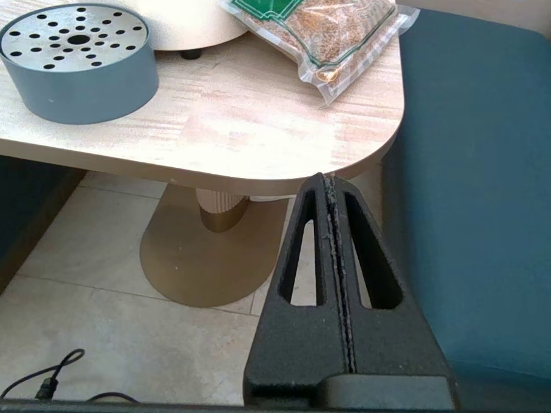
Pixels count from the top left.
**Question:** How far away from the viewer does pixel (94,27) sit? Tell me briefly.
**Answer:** 0.333 meters, roughly.

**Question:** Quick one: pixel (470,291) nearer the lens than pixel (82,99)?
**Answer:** no

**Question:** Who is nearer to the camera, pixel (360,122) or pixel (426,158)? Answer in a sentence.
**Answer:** Pixel (360,122) is in front.

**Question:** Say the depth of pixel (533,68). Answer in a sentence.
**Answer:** It's about 0.988 meters away.

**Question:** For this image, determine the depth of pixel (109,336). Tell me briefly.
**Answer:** Estimated at 0.912 meters.

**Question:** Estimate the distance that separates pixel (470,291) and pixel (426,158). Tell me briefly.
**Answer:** Close to 0.294 meters.

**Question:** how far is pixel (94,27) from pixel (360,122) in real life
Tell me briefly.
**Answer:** Around 0.243 meters.

